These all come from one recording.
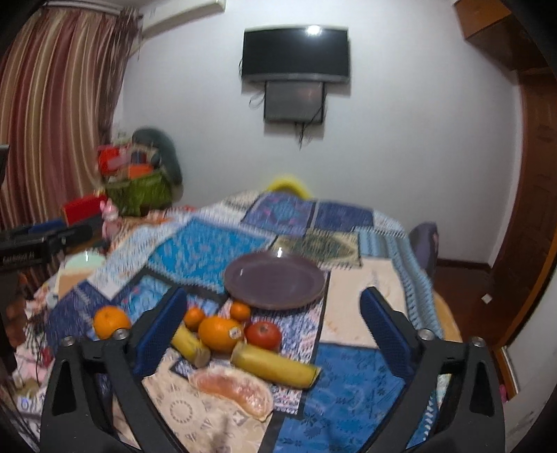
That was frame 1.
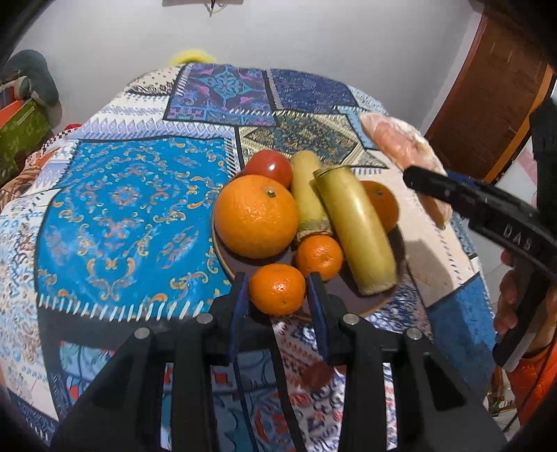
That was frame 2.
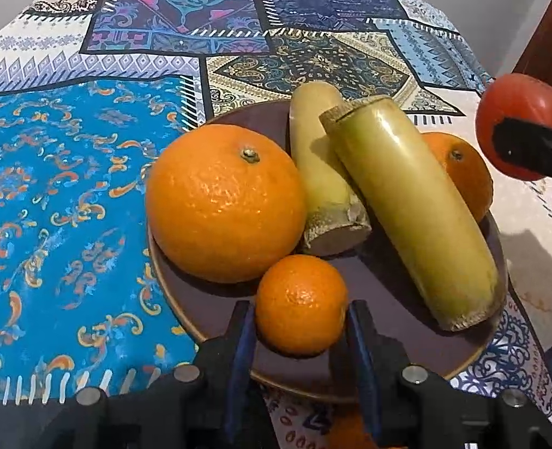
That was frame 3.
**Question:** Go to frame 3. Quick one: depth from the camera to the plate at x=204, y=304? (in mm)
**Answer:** Roughly 131 mm from the viewpoint.

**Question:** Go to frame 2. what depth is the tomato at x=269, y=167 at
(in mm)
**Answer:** The tomato at x=269, y=167 sits about 193 mm away.

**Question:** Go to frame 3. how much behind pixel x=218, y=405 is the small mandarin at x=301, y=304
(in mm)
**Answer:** About 37 mm.

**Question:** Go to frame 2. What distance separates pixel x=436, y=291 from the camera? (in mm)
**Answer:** Looks like 202 mm.

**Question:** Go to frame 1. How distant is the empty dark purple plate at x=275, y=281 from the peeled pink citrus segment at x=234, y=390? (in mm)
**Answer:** That's roughly 240 mm.

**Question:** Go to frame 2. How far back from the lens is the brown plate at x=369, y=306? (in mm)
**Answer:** Estimated at 153 mm.

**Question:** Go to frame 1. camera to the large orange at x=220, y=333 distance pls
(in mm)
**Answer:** The depth is 248 mm.

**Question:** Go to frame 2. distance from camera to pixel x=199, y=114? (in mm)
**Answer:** Approximately 310 mm.

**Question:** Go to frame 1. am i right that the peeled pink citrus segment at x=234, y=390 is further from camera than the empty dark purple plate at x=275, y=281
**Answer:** no

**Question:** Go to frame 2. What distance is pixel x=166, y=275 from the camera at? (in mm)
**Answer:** Pixel x=166, y=275 sits about 148 mm away.

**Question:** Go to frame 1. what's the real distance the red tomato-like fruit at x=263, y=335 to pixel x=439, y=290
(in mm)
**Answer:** Close to 1592 mm.

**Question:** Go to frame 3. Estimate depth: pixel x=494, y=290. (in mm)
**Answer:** 119 mm or so.

